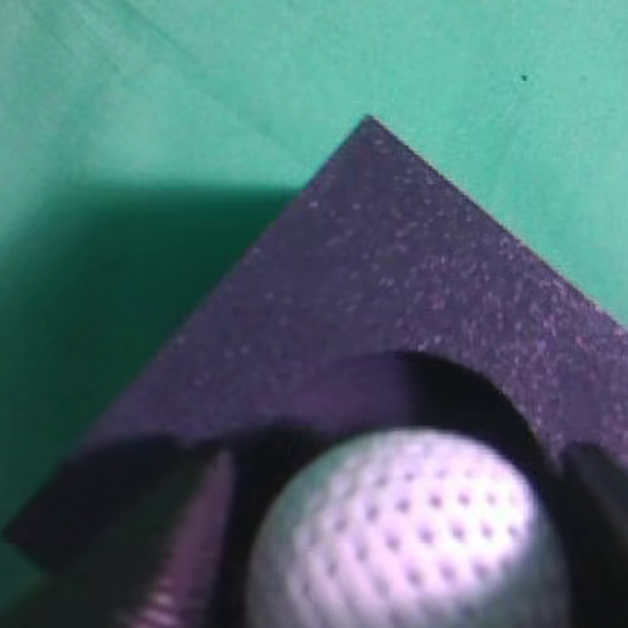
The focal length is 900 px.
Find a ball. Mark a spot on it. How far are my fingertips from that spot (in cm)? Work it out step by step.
Where the fingertips would meet: at (389, 434), depth ≈ 12.1 cm
Ball: at (409, 577), depth ≈ 9.8 cm
Ahead = object depth − fingertip depth = 9.8 − 12.1 = -2.3 cm
Right of the fingertips ≈ 0.2 cm
Down from the fingertips ≈ 1.1 cm
Distance = √(ahead² + right² + down²) = √((-2.3)² + 0.2² + 1.1²) = 2.6 cm
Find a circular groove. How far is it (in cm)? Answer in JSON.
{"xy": [441, 387], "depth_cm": 12.4}
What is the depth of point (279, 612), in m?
0.100
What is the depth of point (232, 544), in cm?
11.0
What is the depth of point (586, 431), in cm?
12.4
